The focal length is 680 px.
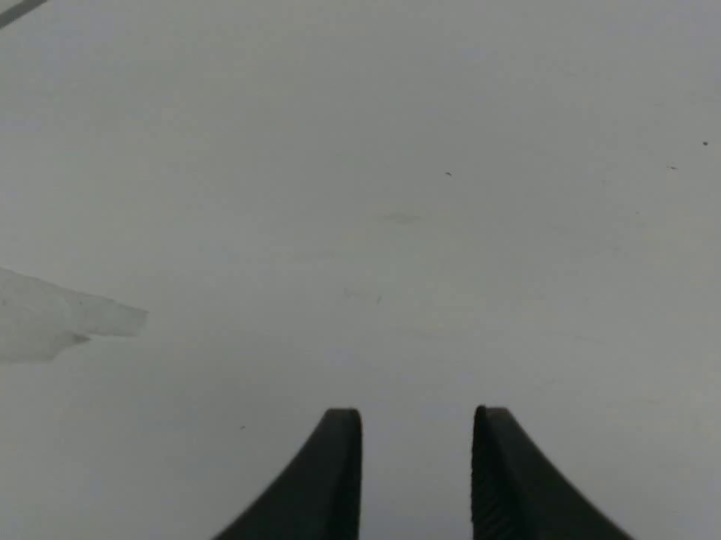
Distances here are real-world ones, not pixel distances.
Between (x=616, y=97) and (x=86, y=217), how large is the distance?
33.2cm

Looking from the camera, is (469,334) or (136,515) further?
(469,334)

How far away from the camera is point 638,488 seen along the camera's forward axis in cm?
23.8

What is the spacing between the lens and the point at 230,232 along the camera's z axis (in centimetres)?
30.5

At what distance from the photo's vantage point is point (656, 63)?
487 millimetres

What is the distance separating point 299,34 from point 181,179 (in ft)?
0.541

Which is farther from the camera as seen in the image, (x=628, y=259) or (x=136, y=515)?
(x=628, y=259)

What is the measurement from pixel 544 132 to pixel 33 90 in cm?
27.9

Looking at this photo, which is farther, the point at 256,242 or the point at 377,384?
the point at 256,242

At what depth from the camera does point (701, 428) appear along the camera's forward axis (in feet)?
0.853

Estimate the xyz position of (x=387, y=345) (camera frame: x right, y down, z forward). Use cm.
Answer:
(1.1, 3.0, 27.0)

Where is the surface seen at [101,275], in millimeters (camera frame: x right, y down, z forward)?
(-104, 2, 278)

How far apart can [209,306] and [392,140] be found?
153 millimetres

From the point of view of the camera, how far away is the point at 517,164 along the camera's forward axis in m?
0.373

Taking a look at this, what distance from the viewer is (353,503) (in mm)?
105

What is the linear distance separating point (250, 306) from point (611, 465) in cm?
15.1

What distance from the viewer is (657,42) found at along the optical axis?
0.512m

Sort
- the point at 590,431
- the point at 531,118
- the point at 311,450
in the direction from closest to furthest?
the point at 311,450
the point at 590,431
the point at 531,118

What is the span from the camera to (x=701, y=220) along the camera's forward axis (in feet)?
1.176

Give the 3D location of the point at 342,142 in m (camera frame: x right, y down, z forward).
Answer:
(-0.009, -0.069, 0.365)

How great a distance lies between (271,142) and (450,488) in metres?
0.205

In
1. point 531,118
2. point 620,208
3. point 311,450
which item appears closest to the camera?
point 311,450

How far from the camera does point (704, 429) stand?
26.0cm
